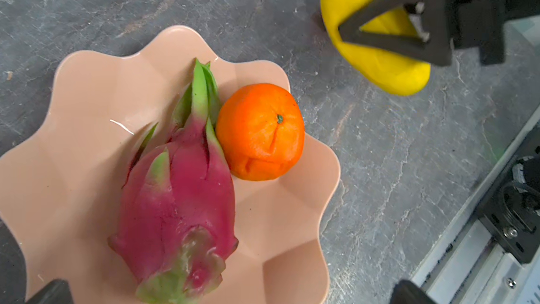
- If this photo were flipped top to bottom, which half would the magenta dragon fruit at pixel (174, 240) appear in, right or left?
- left
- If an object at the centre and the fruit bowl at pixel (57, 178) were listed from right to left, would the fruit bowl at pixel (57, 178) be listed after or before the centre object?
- after
